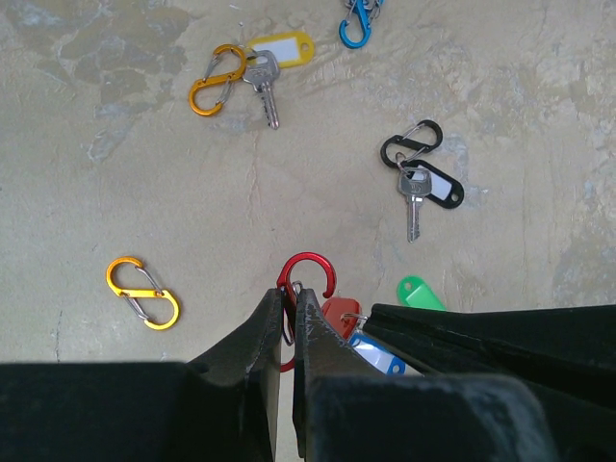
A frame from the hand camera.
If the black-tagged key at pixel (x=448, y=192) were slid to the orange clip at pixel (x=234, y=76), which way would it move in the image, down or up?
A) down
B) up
B
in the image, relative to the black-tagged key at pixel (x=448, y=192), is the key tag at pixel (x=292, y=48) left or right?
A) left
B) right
A
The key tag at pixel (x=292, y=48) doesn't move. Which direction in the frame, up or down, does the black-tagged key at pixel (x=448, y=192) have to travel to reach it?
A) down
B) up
B
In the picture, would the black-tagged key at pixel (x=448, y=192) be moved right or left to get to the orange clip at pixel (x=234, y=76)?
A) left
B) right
A
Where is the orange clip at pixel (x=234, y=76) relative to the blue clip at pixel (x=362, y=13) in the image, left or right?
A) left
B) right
A
